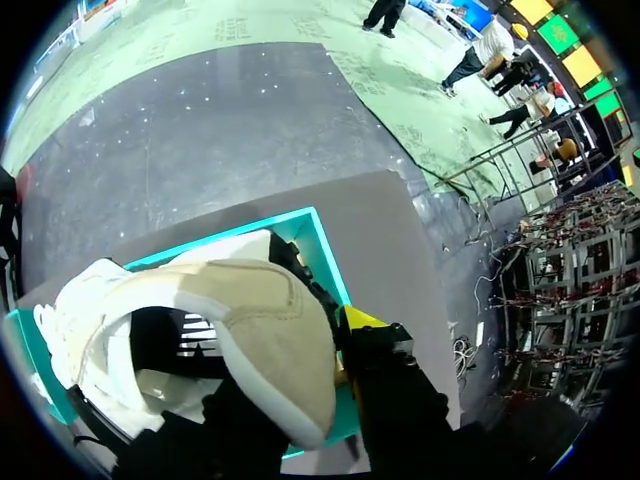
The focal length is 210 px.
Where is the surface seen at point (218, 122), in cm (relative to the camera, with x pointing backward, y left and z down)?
(-120.9, 73.7, -75.0)

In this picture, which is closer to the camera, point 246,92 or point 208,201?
point 208,201

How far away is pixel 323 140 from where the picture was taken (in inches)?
54.09

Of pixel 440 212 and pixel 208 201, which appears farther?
pixel 440 212

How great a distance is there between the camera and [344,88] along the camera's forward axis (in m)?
1.572

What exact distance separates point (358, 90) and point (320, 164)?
0.951m

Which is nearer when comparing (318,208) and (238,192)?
(318,208)

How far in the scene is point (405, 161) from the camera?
1.530 meters

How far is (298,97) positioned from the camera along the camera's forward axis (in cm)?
141.9

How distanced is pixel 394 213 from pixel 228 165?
1.103 metres

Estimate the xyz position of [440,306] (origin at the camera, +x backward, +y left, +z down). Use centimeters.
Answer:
(-41.6, -26.9, 17.7)

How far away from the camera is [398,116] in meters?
1.656

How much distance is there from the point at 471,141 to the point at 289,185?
2.308 m

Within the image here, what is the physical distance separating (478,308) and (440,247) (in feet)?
2.522

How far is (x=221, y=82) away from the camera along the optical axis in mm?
1291

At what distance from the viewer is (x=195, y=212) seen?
1062 millimetres

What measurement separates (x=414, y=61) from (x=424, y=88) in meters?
0.787

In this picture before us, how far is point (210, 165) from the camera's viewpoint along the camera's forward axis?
3.734ft

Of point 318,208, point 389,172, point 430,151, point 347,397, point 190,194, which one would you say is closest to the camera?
point 347,397

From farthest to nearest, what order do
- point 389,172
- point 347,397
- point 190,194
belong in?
point 190,194 > point 389,172 > point 347,397

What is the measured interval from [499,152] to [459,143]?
95.6cm

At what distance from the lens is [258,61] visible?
143.9 cm

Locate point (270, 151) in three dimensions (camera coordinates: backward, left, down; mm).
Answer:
(-1259, 343, -501)
